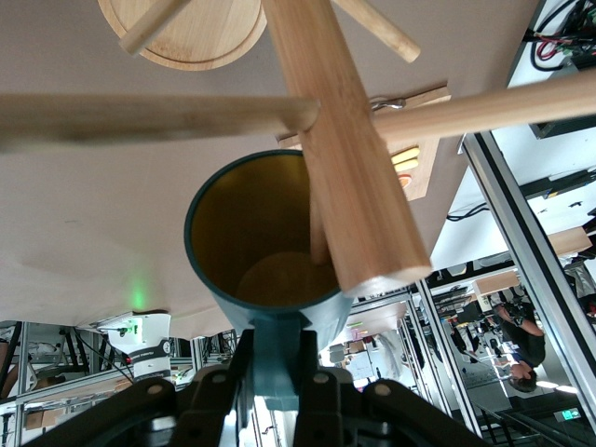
From the lens, the rack at column 156, row 22 is about 17.4 cm away.
Seen from the camera, pixel column 28, row 272 lies at a depth of 69.4 cm.
Between pixel column 405, row 82 and pixel column 29, row 32, the one that comes first in depth is pixel column 29, row 32.
Pixel column 29, row 32 lies at a distance from the rack at column 156, row 22 of about 20.3 cm.
From the lens, pixel column 192, row 181 is about 54.6 cm away.
